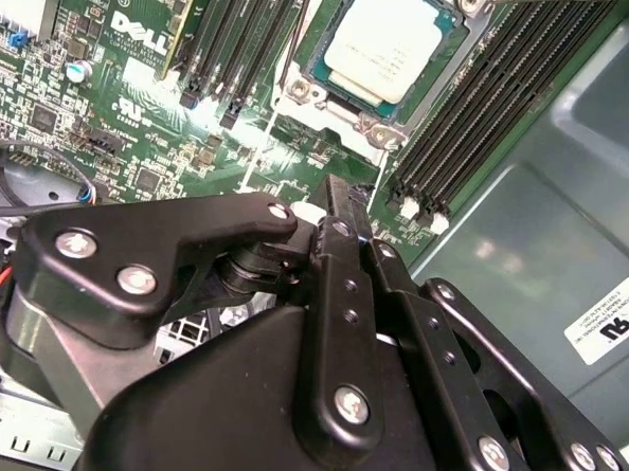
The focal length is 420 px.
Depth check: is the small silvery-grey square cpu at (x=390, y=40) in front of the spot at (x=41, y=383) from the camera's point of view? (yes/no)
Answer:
No.
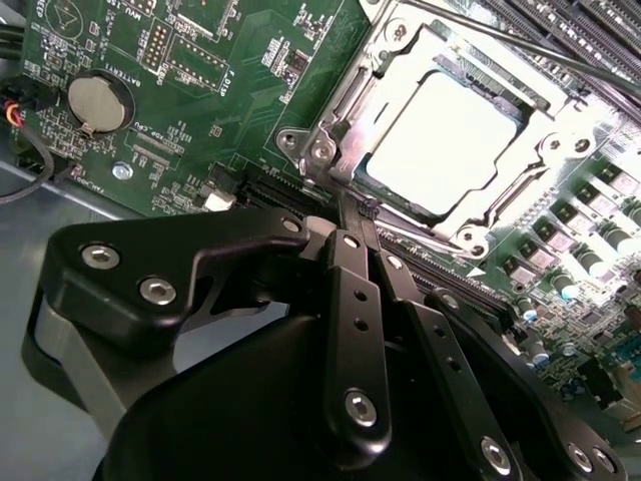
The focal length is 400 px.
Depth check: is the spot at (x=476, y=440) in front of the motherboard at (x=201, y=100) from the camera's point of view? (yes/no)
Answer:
Yes.
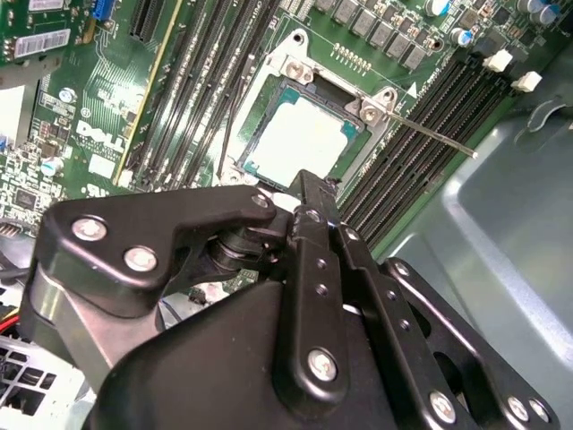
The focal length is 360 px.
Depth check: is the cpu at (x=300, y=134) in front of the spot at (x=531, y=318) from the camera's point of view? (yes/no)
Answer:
No.
